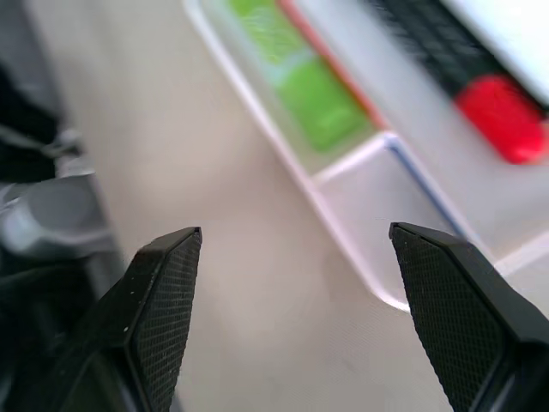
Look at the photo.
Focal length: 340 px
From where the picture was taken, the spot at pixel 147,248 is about 8 centimeters away.
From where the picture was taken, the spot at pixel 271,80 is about 16 centimeters away.
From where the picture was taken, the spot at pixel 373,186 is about 14 centimeters away.
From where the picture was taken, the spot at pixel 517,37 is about 12 centimeters away.
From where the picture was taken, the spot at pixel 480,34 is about 13 centimeters away.
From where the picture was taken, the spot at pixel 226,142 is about 16 centimeters away.
